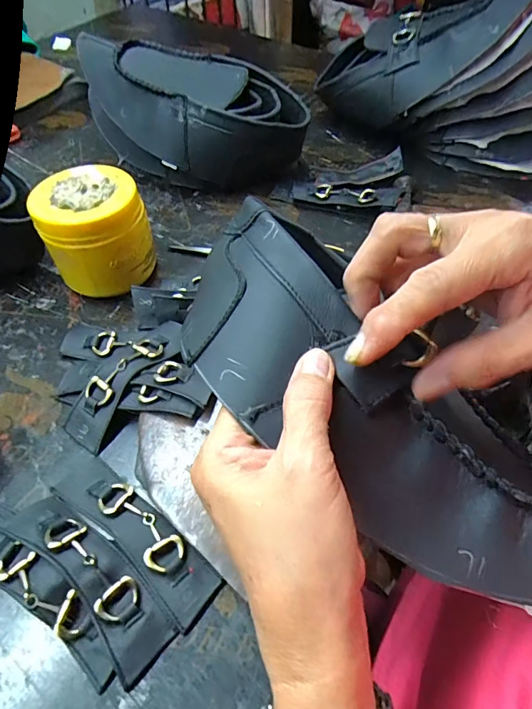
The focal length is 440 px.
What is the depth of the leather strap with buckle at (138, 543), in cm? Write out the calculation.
Endpoints: (69, 463), (204, 610)
Actual span ≈ 13.5 cm
Span in the image = √((204 − 69)² + (610 − 463)²) = 200 px
Depth = focal length × actual span ÷ span in the image = 440 × 13.5 ÷ 200 = 29.7 cm
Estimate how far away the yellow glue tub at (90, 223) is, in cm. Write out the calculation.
Endpoints: (68, 168), (123, 295)
Actual span ≈ 13.2 cm
Span in the image = √((123 − 68)² + (295 − 168)²) = 138 px
Depth = focal length × actual span ÷ span in the image = 440 × 13.2 ÷ 138 = 42.1 cm
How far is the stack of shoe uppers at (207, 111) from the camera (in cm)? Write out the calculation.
Endpoints: (88, 99), (305, 139)
Actual span ≈ 27.3 cm
Span in the image = √((305 − 88)² + (139 − 99)²) = 221 px
Depth = focal length × actual span ÷ span in the image = 440 × 27.3 ÷ 221 = 54.4 cm
